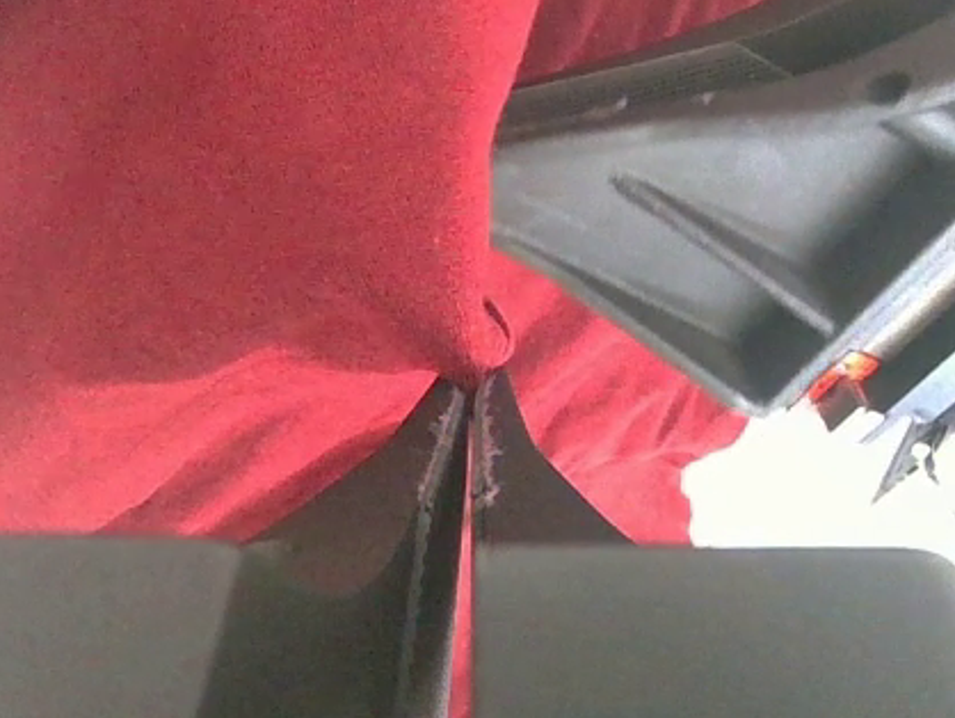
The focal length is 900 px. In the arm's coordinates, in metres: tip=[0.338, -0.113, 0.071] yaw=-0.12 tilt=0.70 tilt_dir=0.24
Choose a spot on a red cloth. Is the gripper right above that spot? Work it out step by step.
Red cloth: at (165, 12)
Where the gripper would land: (405, 316)
Gap right in the picture ≈ -0.020 m
Gap up in the picture ≈ 0.052 m
Picture right, in the arm's axes = (cos(yaw), sin(yaw)) = (cos(-0.12), sin(-0.12)) = (0.993, -0.120)
Picture up, in the arm's axes = (-sin(yaw), cos(yaw)) = (0.120, 0.993)
Move = gap right · picture right + gap up · picture up = -0.020 · (0.993, -0.120) + 0.052 · (0.120, 0.993) = (-0.014, 0.054) m
Goal = tip + move = (0.338, -0.113) + (-0.014, 0.054) = (0.324, -0.059) m
Length of the move = √((-0.014)² + 0.054²) = 0.056 m
Lined up (within 0.02 m)? 0.056 ≥ 0.02, so no
